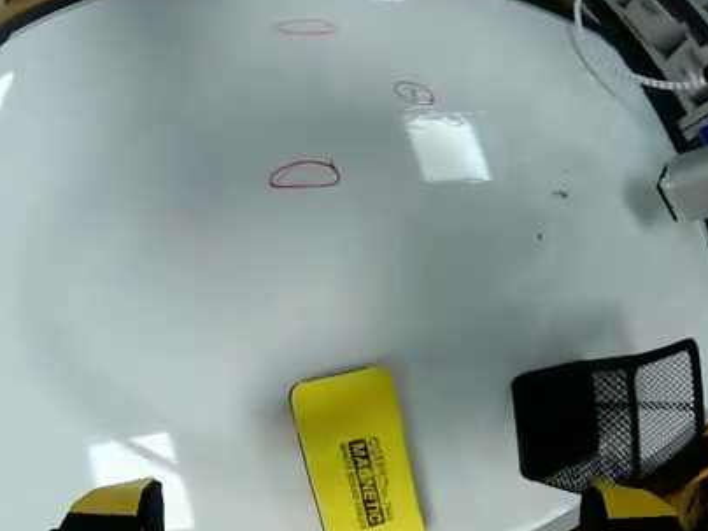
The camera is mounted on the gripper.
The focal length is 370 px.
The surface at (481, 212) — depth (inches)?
9.5 inches or so.

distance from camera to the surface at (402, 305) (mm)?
Around 209 millimeters.

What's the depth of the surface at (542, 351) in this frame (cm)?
It's about 21.9 centimeters away.

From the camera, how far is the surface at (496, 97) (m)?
I'd estimate 0.289 meters.

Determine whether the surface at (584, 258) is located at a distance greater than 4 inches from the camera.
yes

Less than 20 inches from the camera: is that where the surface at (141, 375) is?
yes

